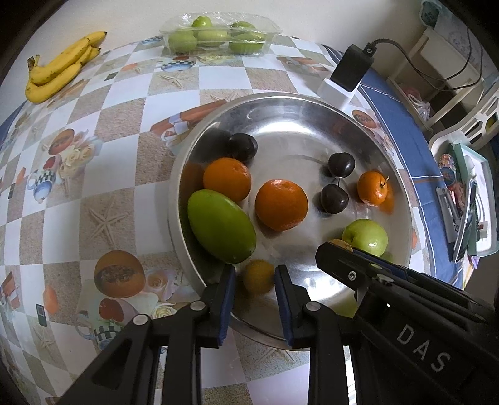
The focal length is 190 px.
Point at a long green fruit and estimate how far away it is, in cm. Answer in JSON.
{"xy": [221, 225], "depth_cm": 11.5}
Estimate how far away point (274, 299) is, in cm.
14.2
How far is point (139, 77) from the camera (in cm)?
17.9
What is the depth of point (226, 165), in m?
0.14
